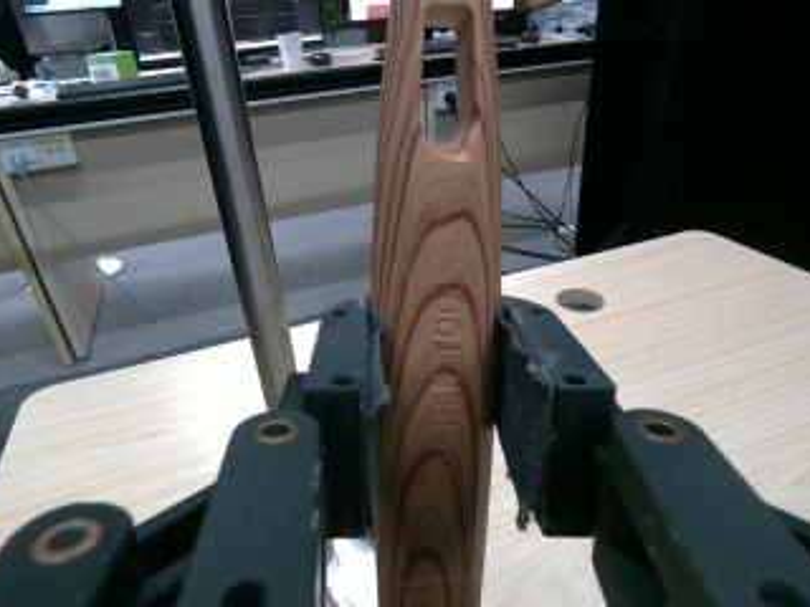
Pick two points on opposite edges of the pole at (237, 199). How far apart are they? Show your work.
Physical span ≈ 1.5 cm
Endpoints: (218, 204), (260, 195)
Span in the image = √((260 − 218)² + (204 − 195)²) = 43 px
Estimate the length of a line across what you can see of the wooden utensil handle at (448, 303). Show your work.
Physical span ≈ 2.3 cm
Endpoints: (373, 303), (497, 303)
Span in the image = 497 − 373 = 124 px
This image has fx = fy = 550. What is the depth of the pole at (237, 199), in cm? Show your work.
Distance = focal length × physical span ÷ span in the image = 550 × 1.5 ÷ 43 = 19.2 cm
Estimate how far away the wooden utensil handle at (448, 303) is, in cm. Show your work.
Distance = focal length × physical span ÷ span in the image = 550 × 2.3 ÷ 124 = 10.2 cm
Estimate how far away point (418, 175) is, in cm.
9.3
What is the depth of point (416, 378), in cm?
9.9
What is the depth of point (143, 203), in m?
1.499
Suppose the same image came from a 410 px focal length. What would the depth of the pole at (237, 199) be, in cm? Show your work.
Distance = focal length × physical span ÷ span in the image = 410 × 1.5 ÷ 43 = 14.3 cm
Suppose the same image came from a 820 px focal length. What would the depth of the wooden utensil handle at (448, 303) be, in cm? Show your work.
Distance = focal length × physical span ÷ span in the image = 820 × 2.3 ÷ 124 = 15.2 cm
